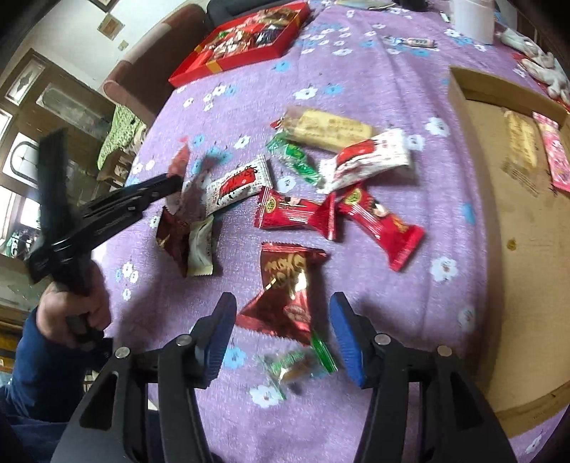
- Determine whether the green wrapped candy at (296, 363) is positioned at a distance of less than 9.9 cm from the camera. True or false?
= False
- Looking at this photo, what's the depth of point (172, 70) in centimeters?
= 93.1
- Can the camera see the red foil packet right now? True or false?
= True
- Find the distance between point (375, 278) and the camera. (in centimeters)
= 14.0
